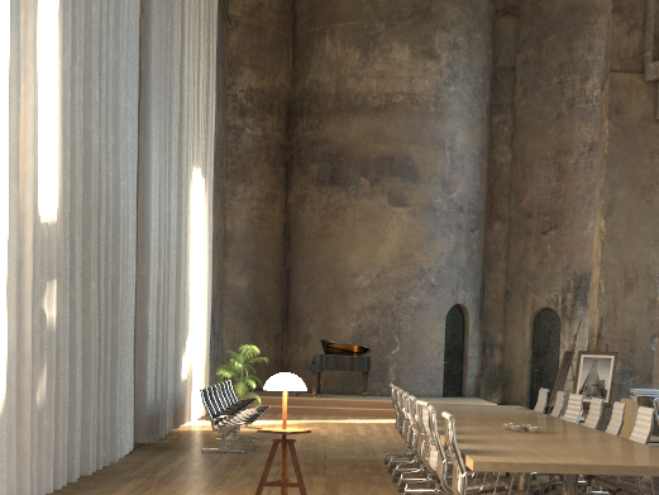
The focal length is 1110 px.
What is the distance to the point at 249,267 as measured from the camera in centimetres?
2716

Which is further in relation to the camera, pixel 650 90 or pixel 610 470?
pixel 650 90

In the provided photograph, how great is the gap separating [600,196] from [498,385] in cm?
818

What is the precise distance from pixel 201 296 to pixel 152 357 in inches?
222

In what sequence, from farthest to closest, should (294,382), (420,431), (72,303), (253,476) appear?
(253,476) > (72,303) > (420,431) > (294,382)

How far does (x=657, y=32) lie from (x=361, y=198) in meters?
8.64

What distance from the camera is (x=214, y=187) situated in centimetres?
2460

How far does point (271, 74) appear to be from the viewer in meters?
28.0

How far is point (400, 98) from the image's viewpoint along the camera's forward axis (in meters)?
26.9

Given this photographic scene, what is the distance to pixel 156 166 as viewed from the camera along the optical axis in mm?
15498

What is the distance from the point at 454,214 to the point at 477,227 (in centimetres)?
96

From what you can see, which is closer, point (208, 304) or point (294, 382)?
point (294, 382)

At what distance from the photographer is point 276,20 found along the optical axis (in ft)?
92.5

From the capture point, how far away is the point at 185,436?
1716cm

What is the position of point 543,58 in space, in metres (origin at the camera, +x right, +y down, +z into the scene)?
(5.20, -4.49, 27.95)

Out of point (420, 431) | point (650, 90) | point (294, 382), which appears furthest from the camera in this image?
point (650, 90)

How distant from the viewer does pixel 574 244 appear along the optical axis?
26.9 meters

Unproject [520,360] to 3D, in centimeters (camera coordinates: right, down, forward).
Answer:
(477, 277, 2755)

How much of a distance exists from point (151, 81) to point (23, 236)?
21.7ft

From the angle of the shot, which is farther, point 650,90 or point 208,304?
point 208,304

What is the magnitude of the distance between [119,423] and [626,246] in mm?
10780

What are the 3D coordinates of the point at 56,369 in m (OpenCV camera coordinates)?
(-2.41, 1.08, 9.94)

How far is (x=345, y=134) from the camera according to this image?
27.1 metres
